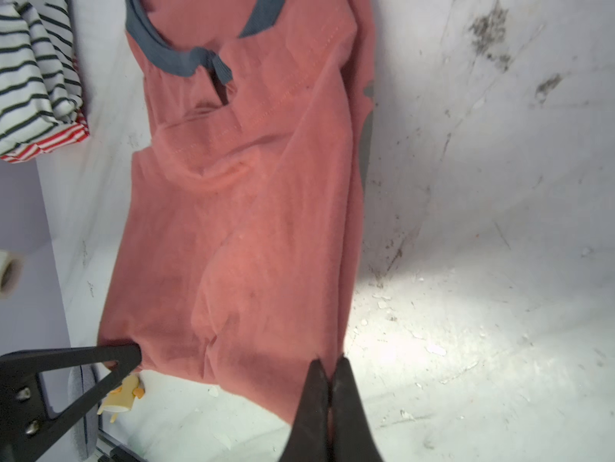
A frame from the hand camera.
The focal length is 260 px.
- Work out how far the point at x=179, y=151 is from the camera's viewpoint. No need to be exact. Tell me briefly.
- About 21 cm.
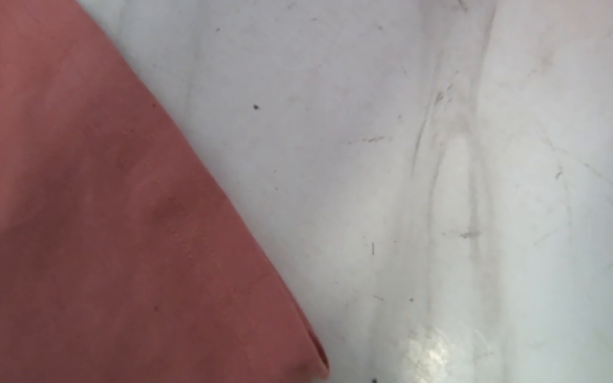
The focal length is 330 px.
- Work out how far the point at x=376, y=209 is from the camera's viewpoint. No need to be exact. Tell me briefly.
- About 12 cm.
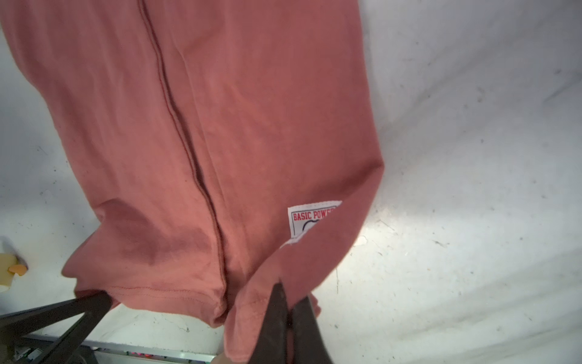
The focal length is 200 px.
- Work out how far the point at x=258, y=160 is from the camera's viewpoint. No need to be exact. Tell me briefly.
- About 14 cm.
